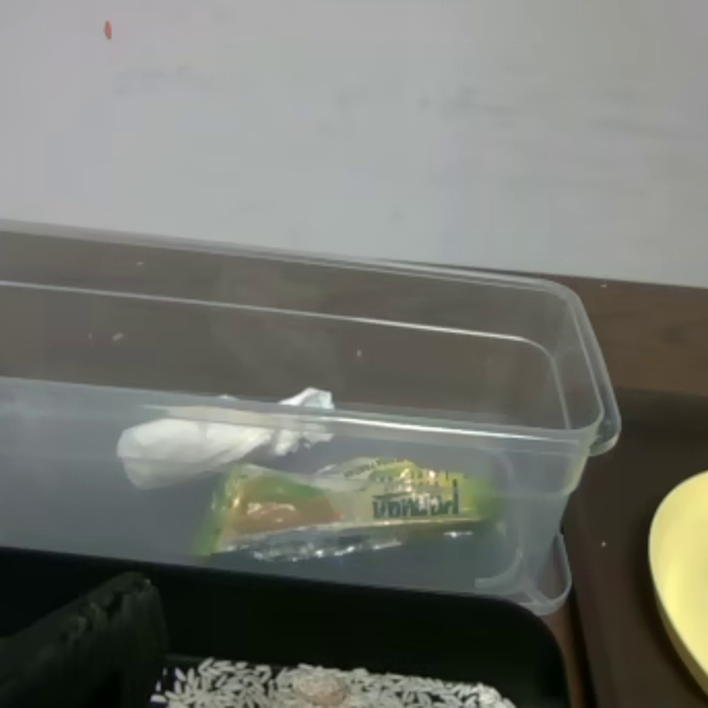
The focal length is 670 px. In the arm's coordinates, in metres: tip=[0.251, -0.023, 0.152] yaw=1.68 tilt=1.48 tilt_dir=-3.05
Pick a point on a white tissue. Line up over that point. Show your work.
White tissue: at (174, 451)
Where the gripper would land: below the picture
Gap right in the picture ≈ -0.090 m
Gap up in the picture ≈ 0.135 m
Picture right, in the arm's axes = (cos(yaw), sin(yaw)) = (cos(1.68), sin(1.68)) = (-0.109, 0.994)
Picture up, in the arm's axes = (-sin(yaw), cos(yaw)) = (-0.994, -0.109)
Move = gap right × picture right + gap up × picture up = -0.090 × (-0.109, 0.994) + 0.135 × (-0.994, -0.109) = (-0.124, -0.104) m
Goal = tip + move = (0.251, -0.023) + (-0.124, -0.104) = (0.127, -0.127) m
Length of the move = √((-0.124)² + (-0.104)²) = 0.162 m
Lined up to begin with (within 0.02 m)? 0.162 ≥ 0.02, so no
